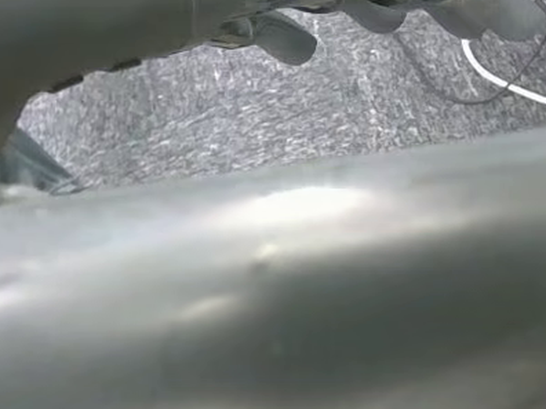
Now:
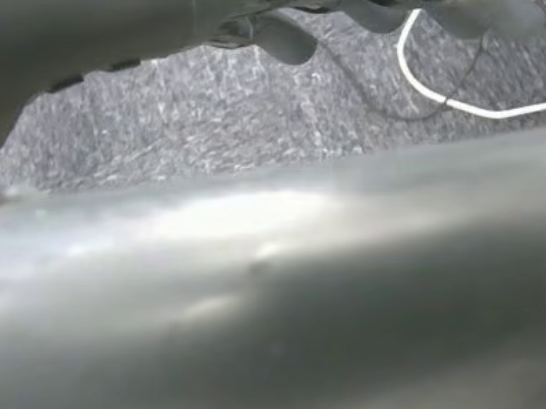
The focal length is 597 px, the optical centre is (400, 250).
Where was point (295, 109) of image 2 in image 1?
[352, 85]
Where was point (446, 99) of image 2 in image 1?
[507, 84]
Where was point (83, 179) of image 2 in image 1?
[136, 143]
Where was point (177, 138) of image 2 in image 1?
[231, 107]
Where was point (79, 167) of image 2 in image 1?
[133, 130]
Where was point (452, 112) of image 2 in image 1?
[513, 97]
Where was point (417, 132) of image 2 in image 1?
[474, 116]
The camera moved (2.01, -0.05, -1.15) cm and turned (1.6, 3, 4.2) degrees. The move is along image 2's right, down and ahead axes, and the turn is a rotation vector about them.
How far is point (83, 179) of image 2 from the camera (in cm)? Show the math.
Same point in image 1: (136, 143)
Lens distortion: small
Without the rotation = (136, 143) rotated by (-1.6, -3, -4.2) degrees = (92, 179)
Parallax in x = 92 - 83 = 9 px, too small to triangulate
Depth by eye ≈ 76.7 cm
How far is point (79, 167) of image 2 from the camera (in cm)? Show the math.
Same point in image 1: (133, 130)
Lens distortion: small
Without the rotation = (133, 130) rotated by (-1.6, -3, -4.2) degrees = (88, 166)
Parallax in x = 88 - 79 = 9 px, too small to triangulate
Depth by eye ≈ 77.6 cm
